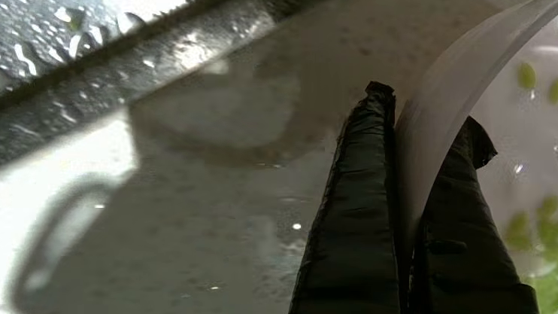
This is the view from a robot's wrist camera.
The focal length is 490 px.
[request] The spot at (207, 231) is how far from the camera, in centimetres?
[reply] 18.9 centimetres
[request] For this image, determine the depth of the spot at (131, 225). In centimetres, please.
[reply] 18.3 centimetres
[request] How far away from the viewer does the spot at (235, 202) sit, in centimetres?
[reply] 18.8 centimetres
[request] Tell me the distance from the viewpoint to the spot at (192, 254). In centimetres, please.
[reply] 19.1 centimetres
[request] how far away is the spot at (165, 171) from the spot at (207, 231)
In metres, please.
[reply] 0.028 metres
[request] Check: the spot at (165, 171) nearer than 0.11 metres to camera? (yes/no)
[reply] no
